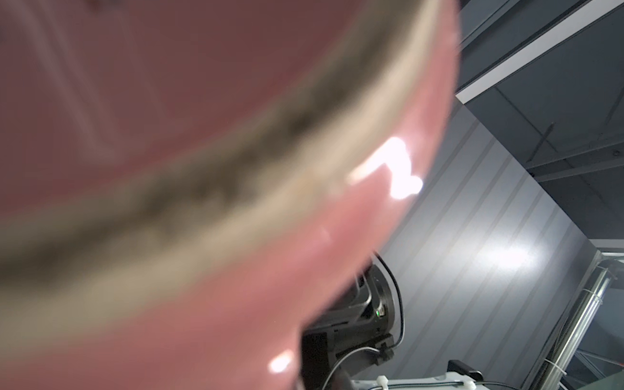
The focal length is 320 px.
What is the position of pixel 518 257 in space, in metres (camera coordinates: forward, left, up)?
(0.763, -0.476, -0.137)

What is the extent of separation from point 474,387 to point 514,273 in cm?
56.4

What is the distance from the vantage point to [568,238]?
2.632 ft

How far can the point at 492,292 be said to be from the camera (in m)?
0.74

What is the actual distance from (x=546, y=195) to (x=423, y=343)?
454 millimetres

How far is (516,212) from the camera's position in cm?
77.6

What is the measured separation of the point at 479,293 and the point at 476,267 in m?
0.05

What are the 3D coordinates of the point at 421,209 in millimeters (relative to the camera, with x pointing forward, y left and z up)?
(720, -238, -32)

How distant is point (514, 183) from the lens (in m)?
0.79

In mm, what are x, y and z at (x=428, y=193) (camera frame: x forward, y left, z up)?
(729, -255, 2)

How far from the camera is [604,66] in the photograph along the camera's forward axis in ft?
7.56

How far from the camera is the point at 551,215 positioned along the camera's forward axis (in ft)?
2.62

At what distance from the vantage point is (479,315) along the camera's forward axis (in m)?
0.72

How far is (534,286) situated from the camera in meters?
0.76

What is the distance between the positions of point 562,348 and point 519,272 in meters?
0.18

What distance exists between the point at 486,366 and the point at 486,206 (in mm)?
332

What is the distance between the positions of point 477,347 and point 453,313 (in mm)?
90

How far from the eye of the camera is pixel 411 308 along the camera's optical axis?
0.69 m
